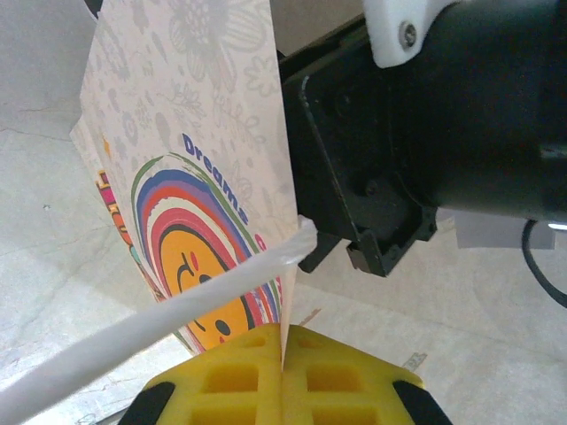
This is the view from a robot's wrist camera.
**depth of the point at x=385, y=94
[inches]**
Around 3.4 inches.

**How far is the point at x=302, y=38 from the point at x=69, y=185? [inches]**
Around 9.7 inches.

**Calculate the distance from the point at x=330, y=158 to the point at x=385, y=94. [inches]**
Around 1.0 inches.

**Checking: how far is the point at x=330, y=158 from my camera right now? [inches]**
Around 3.1 inches.

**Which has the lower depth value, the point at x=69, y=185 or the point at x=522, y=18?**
The point at x=522, y=18.

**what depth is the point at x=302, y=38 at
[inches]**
Around 13.2 inches.

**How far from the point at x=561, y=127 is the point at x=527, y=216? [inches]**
Around 1.0 inches.

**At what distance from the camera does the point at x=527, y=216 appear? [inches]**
Around 3.2 inches.

